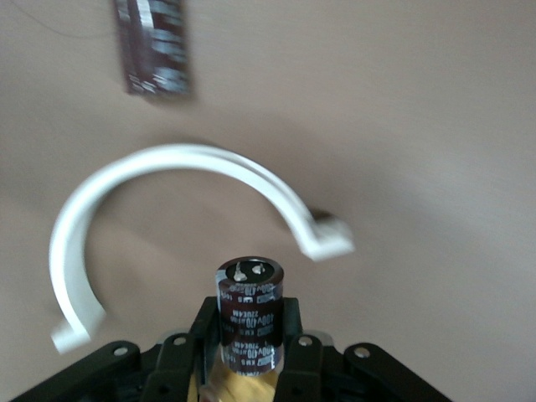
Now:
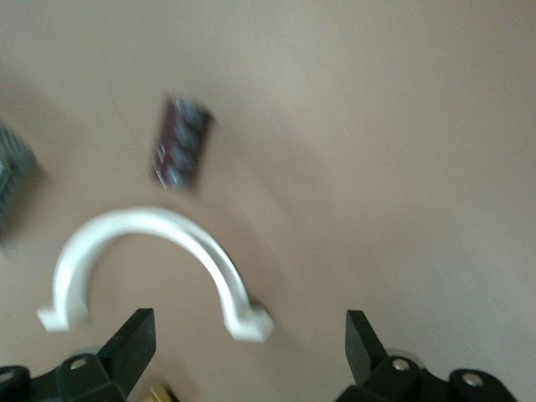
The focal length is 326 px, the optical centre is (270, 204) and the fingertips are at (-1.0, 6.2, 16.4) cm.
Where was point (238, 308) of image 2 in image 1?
[311, 228]
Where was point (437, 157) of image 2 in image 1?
out of view
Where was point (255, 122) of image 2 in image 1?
out of view
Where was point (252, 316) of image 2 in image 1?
[328, 230]
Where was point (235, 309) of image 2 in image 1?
[309, 230]
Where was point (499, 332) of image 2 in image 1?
out of view
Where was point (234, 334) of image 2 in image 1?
[317, 257]
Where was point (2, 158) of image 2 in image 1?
out of view
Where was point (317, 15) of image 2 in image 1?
out of view
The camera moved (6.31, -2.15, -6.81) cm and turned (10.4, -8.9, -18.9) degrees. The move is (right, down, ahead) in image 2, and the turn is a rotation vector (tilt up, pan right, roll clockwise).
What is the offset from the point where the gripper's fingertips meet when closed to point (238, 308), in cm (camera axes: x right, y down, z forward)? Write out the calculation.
Match in image 1: (311, 228)
Lens distortion: small
Without the rotation = (311, 228) rotated by (-10.4, 8.9, 18.9) degrees = (345, 311)
Shift in x = 345 - 238 = 107 px
Pixels from centre = 345 - 270 = 75 px
Depth = (focal length * move right - pixels from centre * move ahead) / shift = (326 * 6.31 - 75 * (-6.81)) / 107 = (2057.06 - (-510.75)) / 107 = 2567.81 / 107 = 24.0 cm
Right of the camera = (x - centre x) * depth / focal length = (238 - 270) * 24.0 / 326 = -2.4 cm
Down from the camera = (y - centre y) * depth / focal length = (308 - 204) * 24.0 / 326 = 7.7 cm
Offset = (right, down, depth) - fingertips = (-2.4, 7.7, 24.0) - (-1.0, 6.2, 16.4) = (-1.4, 1.5, 7.6) cm
Between the fingers? no
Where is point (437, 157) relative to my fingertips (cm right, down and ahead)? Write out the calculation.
Match in image 1: out of view, so can't triangulate
Depth by eye ~ 21.6 cm
Right of the camera ~ 11.2 cm
Down from the camera ~ -3.2 cm
Offset = (right, down, depth) - fingertips = (11.2, -3.2, 21.6) - (-1.0, 6.2, 16.4) = (12.2, -9.4, 5.2) cm
Between the fingers? no
